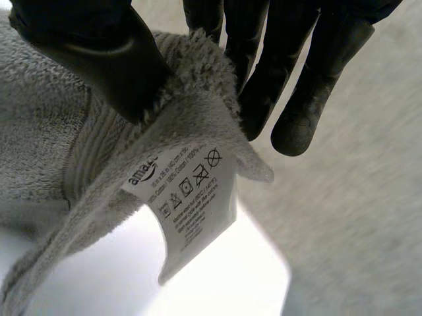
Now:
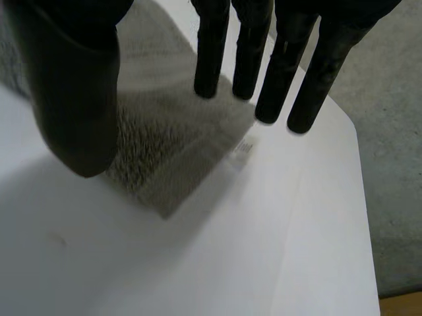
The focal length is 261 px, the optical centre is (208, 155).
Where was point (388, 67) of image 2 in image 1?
[315, 233]
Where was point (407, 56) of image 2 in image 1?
[328, 228]
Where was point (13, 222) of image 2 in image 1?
out of view
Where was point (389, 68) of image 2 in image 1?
[316, 234]
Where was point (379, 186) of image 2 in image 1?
out of view
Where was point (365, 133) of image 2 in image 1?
[301, 281]
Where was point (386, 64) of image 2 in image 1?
[313, 230]
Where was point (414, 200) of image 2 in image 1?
out of view
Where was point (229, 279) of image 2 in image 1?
out of view
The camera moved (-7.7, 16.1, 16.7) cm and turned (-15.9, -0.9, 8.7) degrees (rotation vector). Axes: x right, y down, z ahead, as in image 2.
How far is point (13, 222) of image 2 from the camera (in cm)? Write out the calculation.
In image 1: out of view, so can't triangulate
Depth ≈ 15.1 cm
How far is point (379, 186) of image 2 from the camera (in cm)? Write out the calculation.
In image 1: out of view, so can't triangulate
Depth ≈ 70.7 cm
